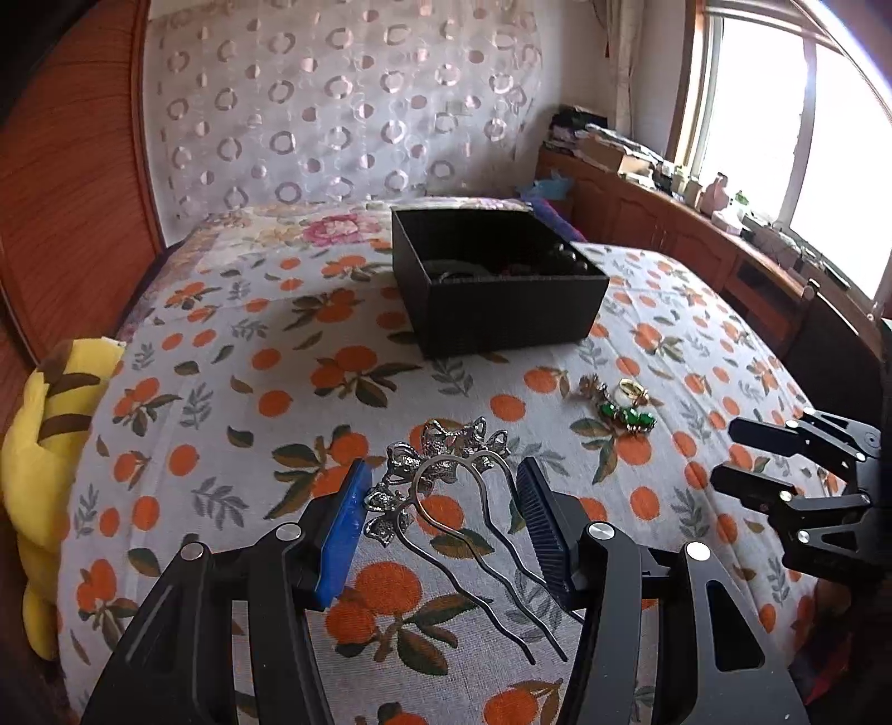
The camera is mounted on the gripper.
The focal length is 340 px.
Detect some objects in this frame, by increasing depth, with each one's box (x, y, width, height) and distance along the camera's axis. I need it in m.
- green gemstone jewelry: [579, 375, 77, 59], 0.192 m
- black box: [392, 209, 217, 149], 0.198 m
- gold ring: [619, 378, 30, 29], 0.210 m
- wooden cabinet: [661, 214, 77, 76], 1.048 m
- cardboard box: [578, 136, 74, 40], 1.341 m
- wooden cabinet: [604, 180, 61, 70], 1.365 m
- wooden cabinet: [571, 179, 42, 62], 1.593 m

